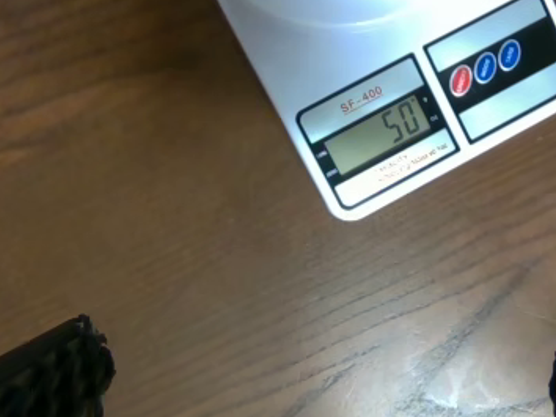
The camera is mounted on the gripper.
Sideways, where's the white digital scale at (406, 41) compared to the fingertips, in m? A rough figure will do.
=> right 0.04 metres
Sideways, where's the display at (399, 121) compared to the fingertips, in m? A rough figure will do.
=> right 0.03 metres
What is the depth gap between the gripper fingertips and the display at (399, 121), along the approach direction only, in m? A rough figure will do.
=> 0.17 metres
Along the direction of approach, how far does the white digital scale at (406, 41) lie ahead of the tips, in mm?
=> 187 millimetres
